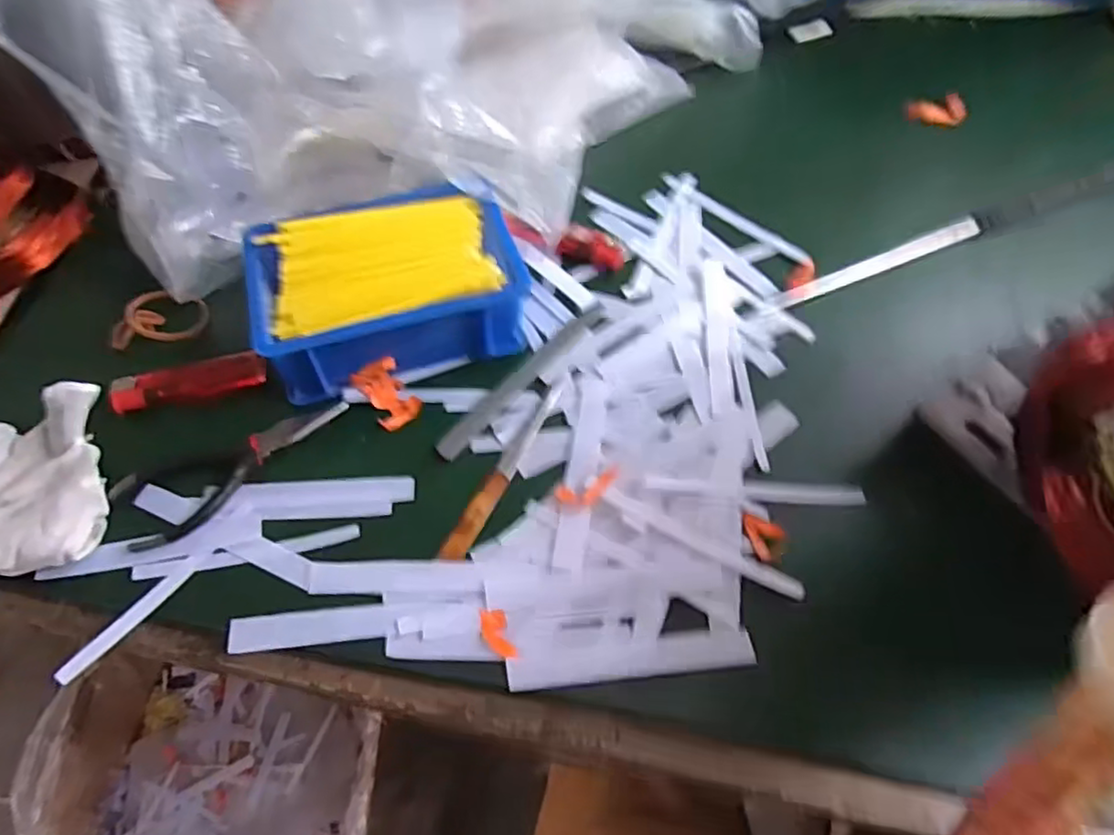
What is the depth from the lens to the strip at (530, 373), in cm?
38.1
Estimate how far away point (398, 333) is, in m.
0.353
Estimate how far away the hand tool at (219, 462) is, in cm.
36.1
